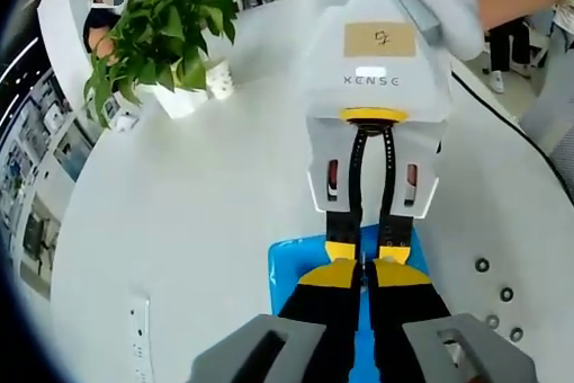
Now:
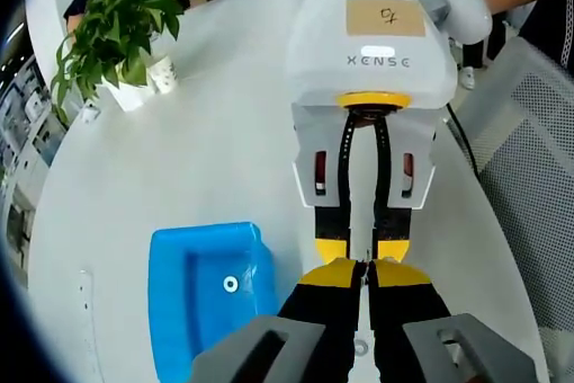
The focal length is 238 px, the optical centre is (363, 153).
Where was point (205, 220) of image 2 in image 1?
[314, 228]
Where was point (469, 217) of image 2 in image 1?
[551, 204]
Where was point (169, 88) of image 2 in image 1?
[226, 94]
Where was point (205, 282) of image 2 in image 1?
hidden
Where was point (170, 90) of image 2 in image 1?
[227, 96]
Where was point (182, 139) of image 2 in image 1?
[260, 145]
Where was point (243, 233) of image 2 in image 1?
hidden
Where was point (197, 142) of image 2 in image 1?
[281, 148]
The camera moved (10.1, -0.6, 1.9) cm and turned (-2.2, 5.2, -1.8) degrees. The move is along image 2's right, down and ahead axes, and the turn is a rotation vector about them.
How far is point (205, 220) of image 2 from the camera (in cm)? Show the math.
Same point in image 1: (314, 228)
Lens distortion: too large to triangulate
Estimated depth ~ 21.7 cm
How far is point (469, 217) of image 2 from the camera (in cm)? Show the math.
Same point in image 1: (551, 204)
Lens distortion: too large to triangulate
Estimated depth ~ 23.1 cm
